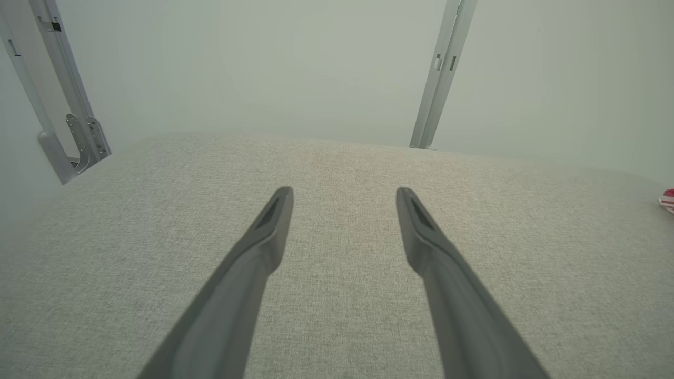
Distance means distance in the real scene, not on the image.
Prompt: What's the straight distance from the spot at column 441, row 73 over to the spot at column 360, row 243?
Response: 21.2 inches

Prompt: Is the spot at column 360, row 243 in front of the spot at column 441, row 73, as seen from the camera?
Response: yep

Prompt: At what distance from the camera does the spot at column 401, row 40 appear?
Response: 22.3 inches

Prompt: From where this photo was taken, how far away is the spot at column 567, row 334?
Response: 7.5 inches

